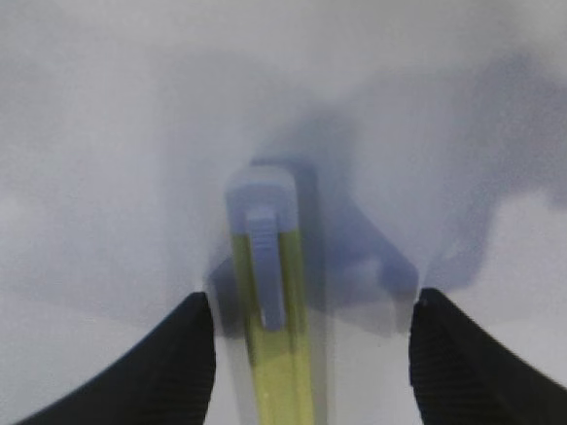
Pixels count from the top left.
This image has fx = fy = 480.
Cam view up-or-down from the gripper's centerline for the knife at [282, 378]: down
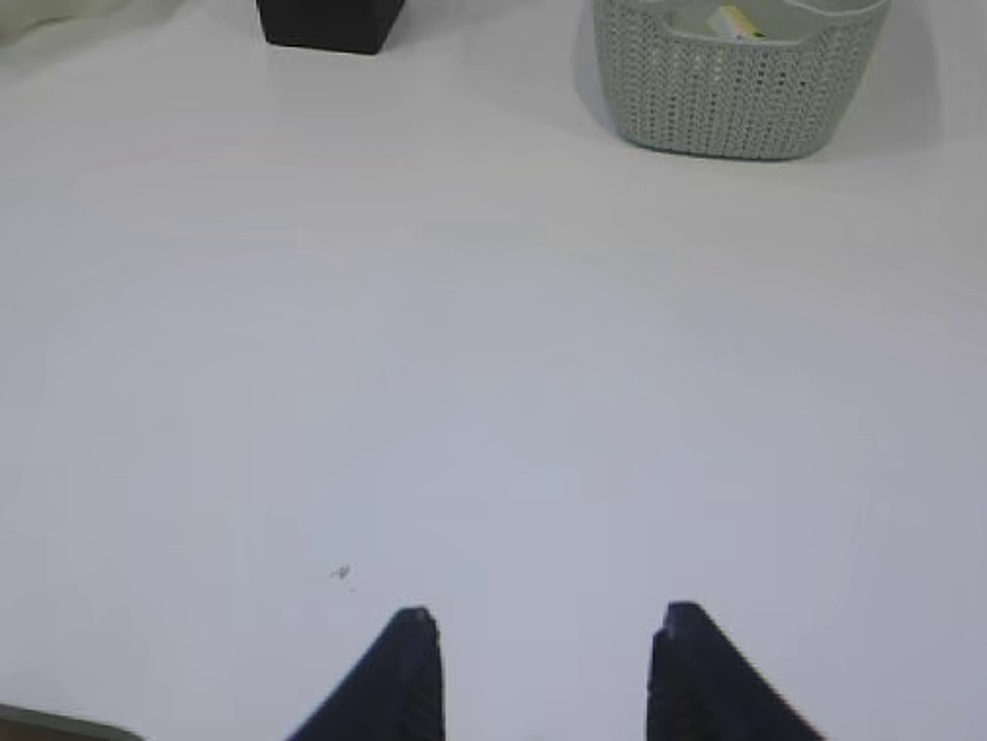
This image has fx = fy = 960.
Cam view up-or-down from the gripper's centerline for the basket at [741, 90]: up
